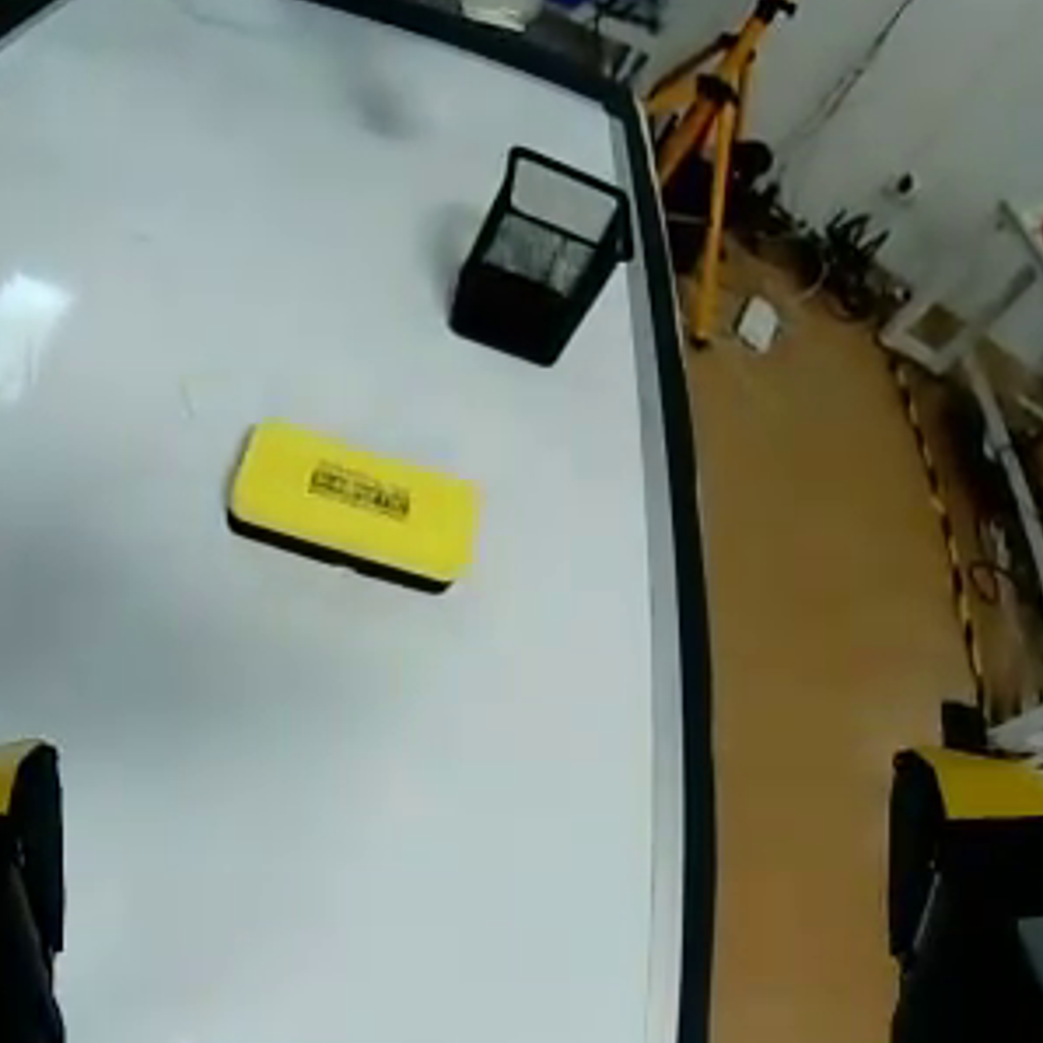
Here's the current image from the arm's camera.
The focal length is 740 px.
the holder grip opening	7 cm
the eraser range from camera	33 cm
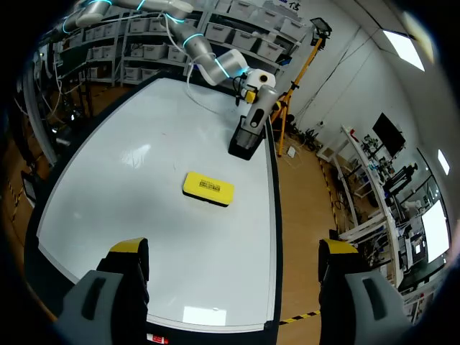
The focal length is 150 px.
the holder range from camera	40 cm
